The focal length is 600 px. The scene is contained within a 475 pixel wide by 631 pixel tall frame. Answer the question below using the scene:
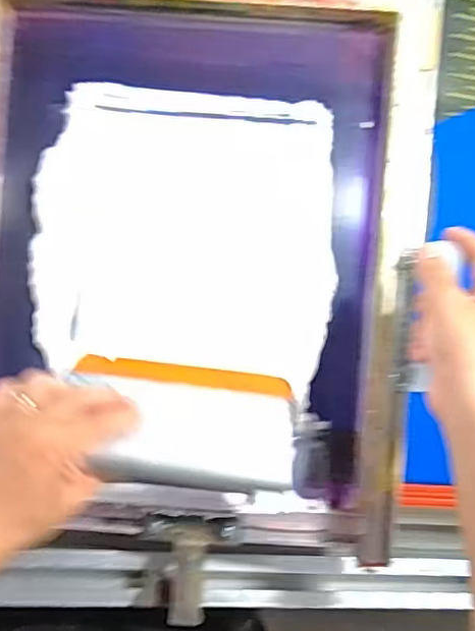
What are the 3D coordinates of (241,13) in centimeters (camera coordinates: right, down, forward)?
(0.2, -25.3, 55.4)

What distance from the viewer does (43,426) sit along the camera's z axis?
399mm

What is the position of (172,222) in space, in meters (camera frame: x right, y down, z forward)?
(-0.058, -0.080, 0.549)

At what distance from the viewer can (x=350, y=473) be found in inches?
20.44

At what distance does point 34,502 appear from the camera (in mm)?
385

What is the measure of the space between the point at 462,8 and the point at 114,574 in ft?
2.127

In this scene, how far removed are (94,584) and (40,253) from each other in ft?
0.968

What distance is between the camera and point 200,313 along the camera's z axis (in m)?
0.546

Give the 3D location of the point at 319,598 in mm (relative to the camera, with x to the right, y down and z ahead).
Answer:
(78, 270, 542)

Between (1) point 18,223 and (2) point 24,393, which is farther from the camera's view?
(1) point 18,223

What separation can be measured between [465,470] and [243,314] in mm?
235

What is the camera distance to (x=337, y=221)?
539 mm

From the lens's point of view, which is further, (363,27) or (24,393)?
(363,27)

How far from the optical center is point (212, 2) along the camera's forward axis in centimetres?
55.0

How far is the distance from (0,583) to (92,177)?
0.357m

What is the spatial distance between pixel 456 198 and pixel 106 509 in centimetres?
46.7

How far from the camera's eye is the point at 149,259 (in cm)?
54.6

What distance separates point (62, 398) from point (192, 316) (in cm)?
15.3

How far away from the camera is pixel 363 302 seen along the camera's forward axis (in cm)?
52.9

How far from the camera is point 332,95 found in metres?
0.558

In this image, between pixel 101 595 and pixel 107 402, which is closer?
pixel 107 402
